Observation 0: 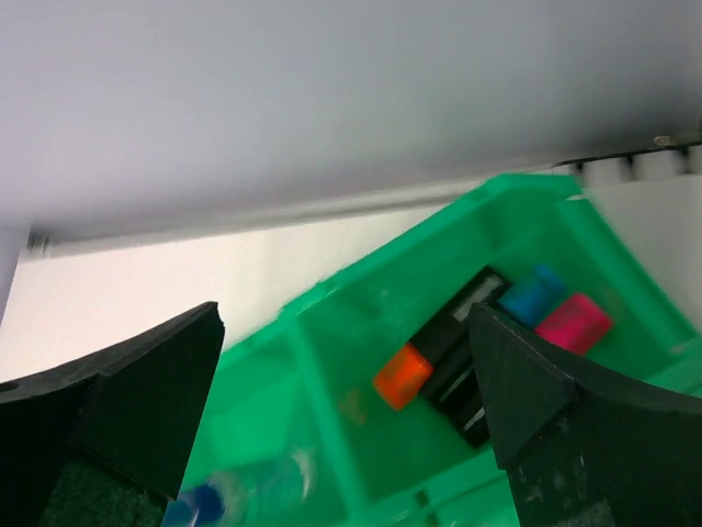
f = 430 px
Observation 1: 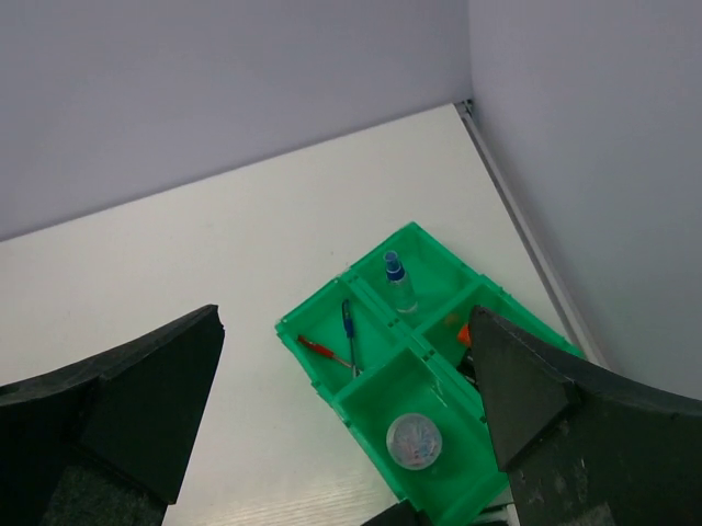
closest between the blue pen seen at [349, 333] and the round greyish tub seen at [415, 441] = round greyish tub
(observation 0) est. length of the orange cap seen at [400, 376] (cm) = 3.6
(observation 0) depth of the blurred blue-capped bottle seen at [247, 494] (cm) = 23.2
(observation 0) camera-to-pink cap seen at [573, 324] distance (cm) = 23.2
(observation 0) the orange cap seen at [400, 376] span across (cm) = 2.5
